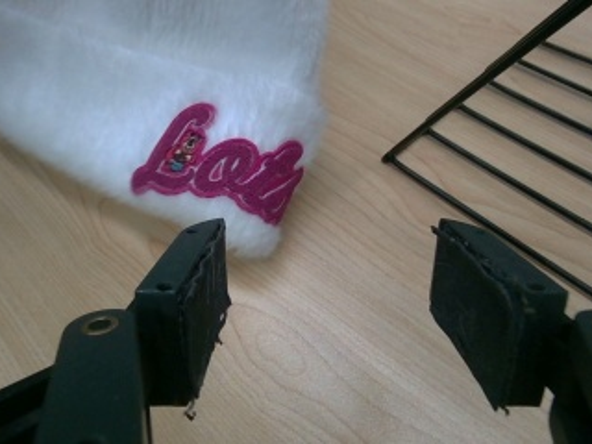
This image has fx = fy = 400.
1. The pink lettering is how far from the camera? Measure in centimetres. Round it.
approximately 17 cm
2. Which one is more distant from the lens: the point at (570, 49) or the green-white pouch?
not visible
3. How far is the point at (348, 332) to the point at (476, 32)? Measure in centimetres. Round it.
approximately 24 cm
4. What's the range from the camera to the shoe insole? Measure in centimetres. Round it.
can't see any shoe insole
